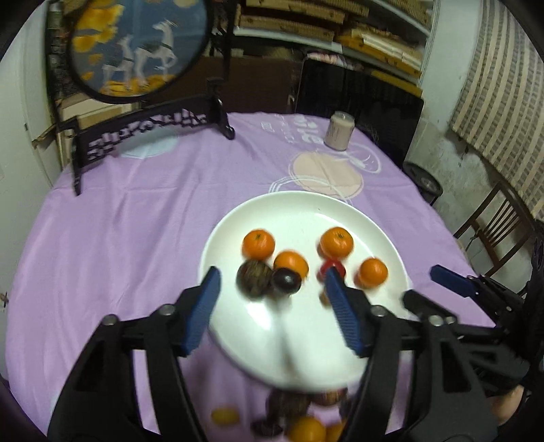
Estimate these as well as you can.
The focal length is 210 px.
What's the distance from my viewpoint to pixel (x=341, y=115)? 46.1 cm
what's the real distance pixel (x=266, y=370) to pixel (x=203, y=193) 26.2 cm
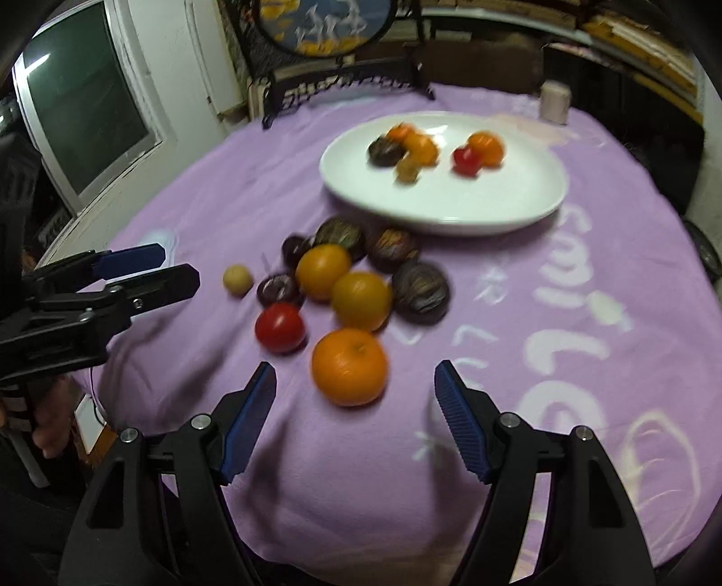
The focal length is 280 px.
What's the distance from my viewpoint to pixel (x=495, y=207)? 21.9 cm
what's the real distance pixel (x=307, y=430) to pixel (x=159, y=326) 16.7 cm
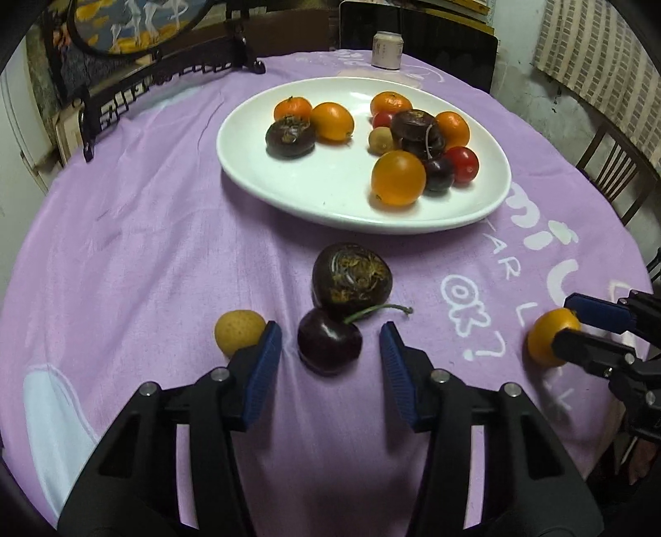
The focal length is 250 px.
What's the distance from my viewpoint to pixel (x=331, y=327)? 10.5 cm
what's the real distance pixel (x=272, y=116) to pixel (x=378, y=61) 37.7 cm
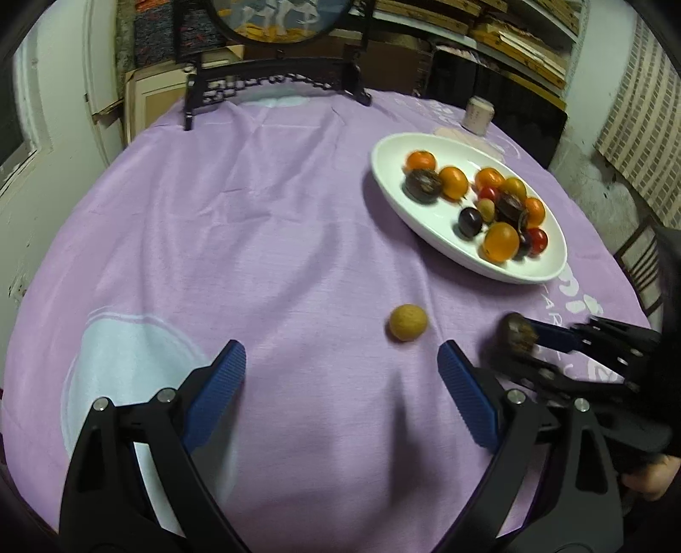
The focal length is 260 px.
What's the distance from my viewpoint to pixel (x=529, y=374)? 11.6 cm
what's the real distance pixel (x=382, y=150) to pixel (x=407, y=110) 34.6 cm
